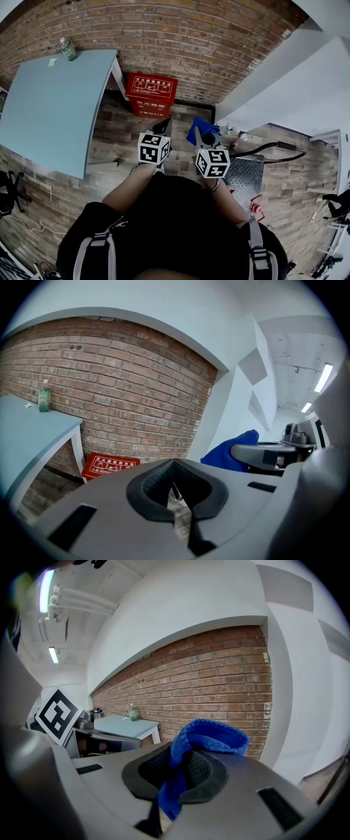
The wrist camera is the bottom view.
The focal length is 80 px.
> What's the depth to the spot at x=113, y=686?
Roughly 128.1 centimeters from the viewpoint.
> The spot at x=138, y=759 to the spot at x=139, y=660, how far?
Looks like 101.5 centimeters.
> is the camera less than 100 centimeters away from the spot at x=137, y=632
yep
